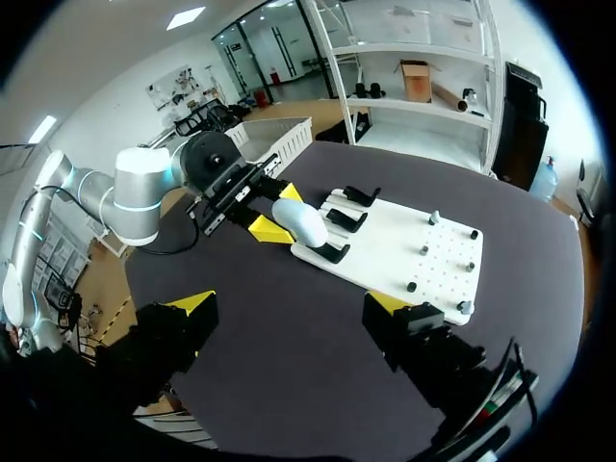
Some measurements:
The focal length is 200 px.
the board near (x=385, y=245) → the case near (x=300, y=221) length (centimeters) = 18
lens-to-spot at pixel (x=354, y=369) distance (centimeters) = 19
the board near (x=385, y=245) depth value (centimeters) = 28
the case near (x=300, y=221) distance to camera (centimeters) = 17
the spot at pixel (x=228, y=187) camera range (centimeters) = 24
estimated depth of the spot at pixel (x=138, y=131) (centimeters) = 284
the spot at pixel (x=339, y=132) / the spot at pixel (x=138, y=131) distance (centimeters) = 387
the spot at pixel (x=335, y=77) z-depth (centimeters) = 119
